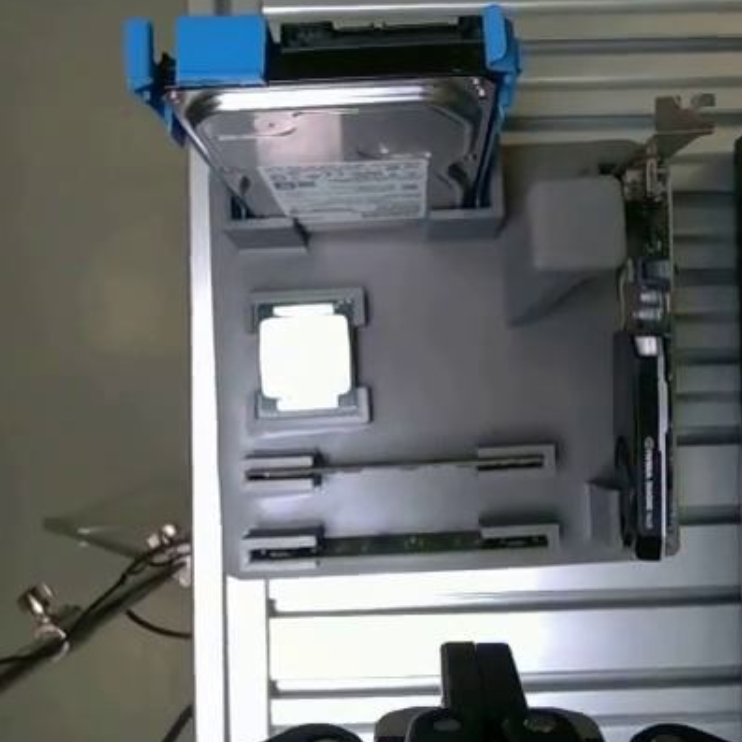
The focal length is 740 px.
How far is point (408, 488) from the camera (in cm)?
35.5
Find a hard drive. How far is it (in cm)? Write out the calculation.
Position in the image: (326, 124)
Edge pixels: (171, 124), (504, 114)
Apparent size = √((504 - 171)² + (124 - 114)²) = 333 px
Actual size ≈ 10.8 cm
Distance from the camera = focal length × actual size / apparent size = 740 × 10.8 / 333 = 24.0 cm
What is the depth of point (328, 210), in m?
0.32
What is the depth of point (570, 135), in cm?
37.2
